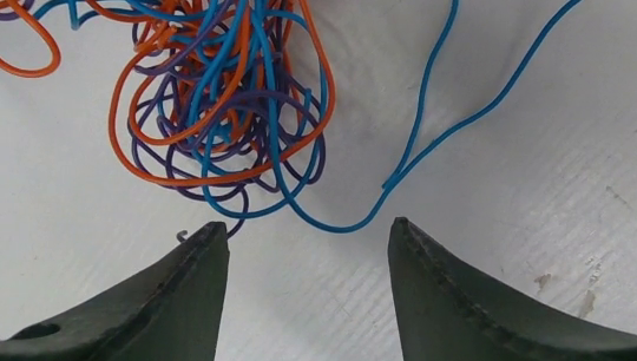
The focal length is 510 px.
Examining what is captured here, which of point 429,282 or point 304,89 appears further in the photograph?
point 304,89

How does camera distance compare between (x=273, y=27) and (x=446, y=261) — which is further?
(x=273, y=27)

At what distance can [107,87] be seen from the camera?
0.689 feet

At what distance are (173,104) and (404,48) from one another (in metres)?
0.082

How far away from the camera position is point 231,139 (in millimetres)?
173

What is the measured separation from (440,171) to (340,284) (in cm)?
5.7

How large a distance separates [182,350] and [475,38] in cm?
13.4

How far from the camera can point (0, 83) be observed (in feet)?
0.741

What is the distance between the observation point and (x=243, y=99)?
15.5cm

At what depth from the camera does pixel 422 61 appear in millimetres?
175

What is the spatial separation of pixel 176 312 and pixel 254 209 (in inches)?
4.31

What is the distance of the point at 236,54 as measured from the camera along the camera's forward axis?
0.502ft

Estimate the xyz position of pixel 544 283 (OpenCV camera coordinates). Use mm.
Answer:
(77, 35, 176)

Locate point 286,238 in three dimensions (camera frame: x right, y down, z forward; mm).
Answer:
(-14, 22, 198)

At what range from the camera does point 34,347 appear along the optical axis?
60 mm

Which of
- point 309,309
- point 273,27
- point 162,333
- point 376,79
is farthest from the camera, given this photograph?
point 309,309

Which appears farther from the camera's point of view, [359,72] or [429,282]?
[359,72]

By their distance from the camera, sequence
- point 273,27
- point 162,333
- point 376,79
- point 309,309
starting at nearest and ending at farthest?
point 162,333
point 273,27
point 376,79
point 309,309

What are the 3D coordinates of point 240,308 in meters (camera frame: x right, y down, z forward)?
(-0.033, 0.052, 0.209)

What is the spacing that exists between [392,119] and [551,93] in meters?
0.052

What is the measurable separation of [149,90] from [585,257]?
0.558ft

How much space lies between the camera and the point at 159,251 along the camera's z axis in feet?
0.707

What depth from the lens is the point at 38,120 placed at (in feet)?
0.733
